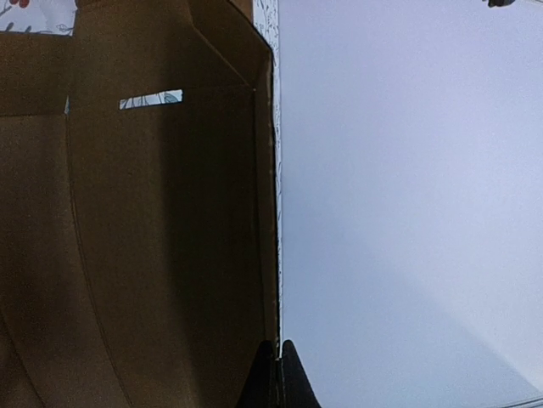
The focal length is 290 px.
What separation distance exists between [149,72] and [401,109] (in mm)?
574

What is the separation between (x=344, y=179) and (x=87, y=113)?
0.546 metres

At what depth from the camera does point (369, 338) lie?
0.640 m

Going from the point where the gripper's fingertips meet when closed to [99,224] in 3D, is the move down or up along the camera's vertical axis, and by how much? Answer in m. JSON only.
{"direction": "up", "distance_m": 0.040}

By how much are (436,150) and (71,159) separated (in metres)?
0.642

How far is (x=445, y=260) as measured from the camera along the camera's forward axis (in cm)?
57.8

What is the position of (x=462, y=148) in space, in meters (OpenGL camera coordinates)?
(0.424, 0.120, -0.544)

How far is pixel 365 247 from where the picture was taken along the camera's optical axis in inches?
24.47

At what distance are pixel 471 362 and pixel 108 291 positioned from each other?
0.861m

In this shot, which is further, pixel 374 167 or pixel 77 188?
pixel 374 167

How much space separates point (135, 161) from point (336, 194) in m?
0.522

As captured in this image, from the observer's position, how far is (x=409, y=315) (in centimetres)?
61.1

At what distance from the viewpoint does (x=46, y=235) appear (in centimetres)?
12.1

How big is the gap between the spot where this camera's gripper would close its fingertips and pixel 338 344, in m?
0.666

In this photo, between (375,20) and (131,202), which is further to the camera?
(375,20)

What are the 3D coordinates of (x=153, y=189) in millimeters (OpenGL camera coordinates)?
(-65, 7, -150)

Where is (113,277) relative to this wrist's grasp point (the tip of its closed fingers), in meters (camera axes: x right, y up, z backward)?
(-0.096, 0.008, -0.057)

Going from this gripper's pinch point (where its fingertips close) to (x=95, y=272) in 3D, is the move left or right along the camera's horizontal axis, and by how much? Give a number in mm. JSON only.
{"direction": "left", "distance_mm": 107}

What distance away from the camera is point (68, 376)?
0.114m

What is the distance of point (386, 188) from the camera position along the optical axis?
59.7 centimetres

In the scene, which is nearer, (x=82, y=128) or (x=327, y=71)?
(x=82, y=128)

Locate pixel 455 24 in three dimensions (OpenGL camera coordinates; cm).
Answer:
(43.5, 42.4, -50.5)

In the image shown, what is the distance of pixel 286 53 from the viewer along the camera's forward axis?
61.2 centimetres

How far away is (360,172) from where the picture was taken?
0.607 m

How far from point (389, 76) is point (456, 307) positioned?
1.866 ft
